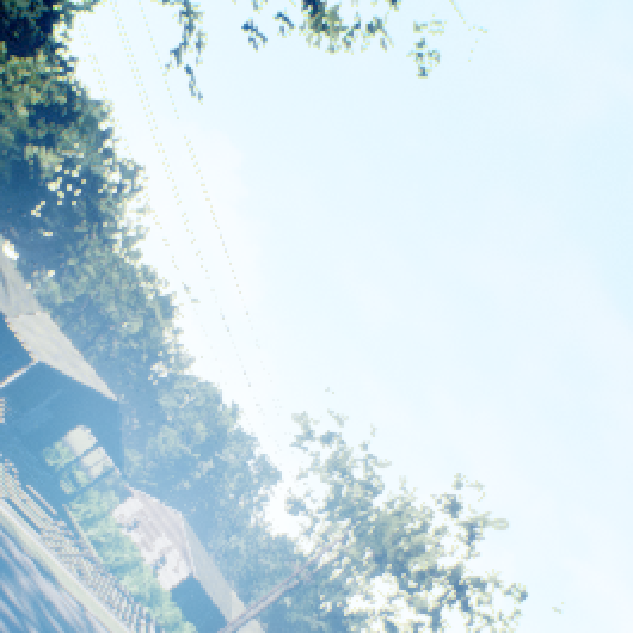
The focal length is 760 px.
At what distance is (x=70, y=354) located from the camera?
43668 mm

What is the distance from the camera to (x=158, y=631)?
124 feet

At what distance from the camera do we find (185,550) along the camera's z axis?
60.5 meters

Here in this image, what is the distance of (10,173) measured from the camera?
247 feet

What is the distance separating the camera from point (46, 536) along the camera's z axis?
29.4 meters

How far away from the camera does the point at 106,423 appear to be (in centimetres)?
4312

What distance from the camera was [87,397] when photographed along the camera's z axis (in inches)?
1627

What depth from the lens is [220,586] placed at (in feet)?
222

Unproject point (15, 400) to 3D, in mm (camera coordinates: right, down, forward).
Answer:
(-18263, 5237, 44367)

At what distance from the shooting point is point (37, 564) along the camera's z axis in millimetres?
24833
